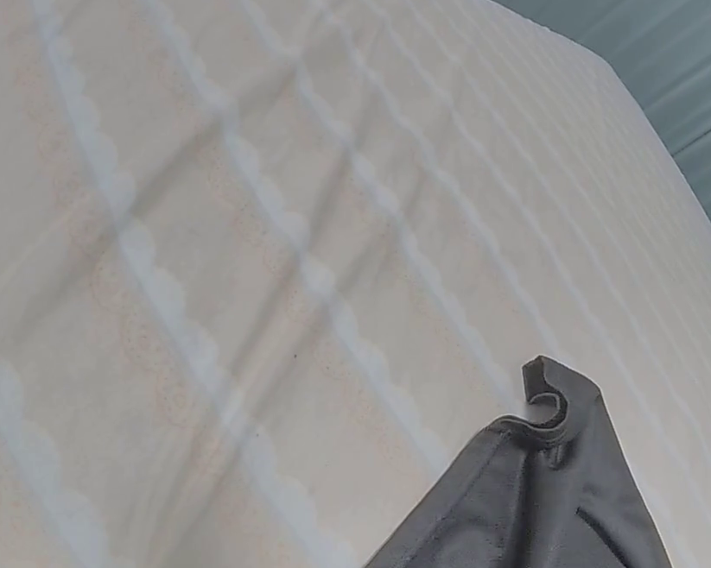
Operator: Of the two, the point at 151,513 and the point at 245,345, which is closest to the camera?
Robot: the point at 151,513
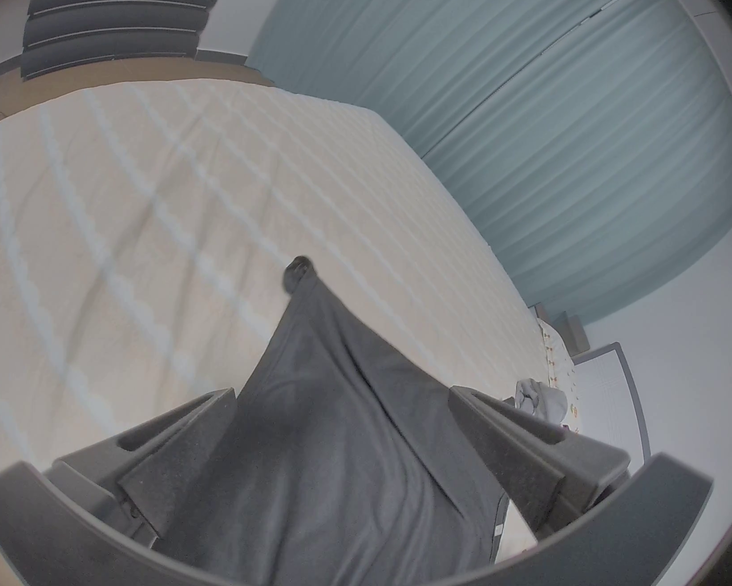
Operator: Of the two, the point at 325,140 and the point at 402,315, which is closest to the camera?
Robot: the point at 402,315
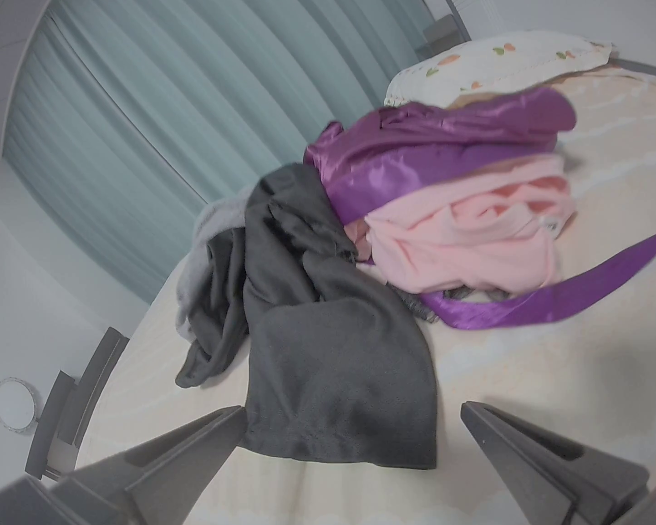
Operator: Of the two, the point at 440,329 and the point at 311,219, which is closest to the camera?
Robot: the point at 440,329
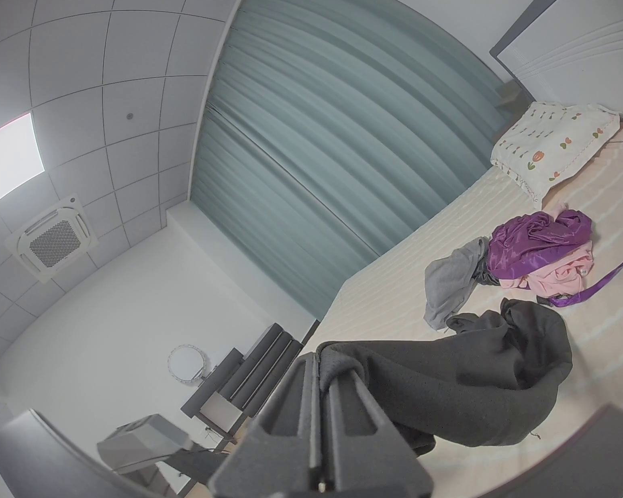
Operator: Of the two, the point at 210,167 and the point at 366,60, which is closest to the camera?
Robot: the point at 366,60
